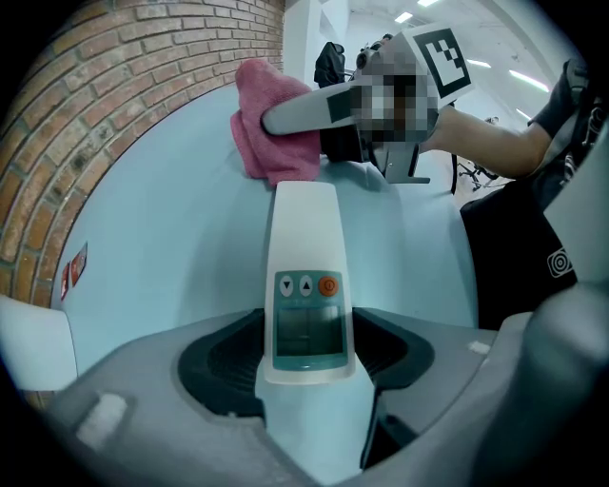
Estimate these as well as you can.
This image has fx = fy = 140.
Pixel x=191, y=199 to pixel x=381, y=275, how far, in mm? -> 216 mm
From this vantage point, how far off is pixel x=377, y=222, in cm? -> 14.7 cm
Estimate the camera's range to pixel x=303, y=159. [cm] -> 12.6 cm
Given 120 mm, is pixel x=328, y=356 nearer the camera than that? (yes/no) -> yes
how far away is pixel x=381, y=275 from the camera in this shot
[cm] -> 12.3 cm
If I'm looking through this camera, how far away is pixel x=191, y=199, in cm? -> 13.5 cm
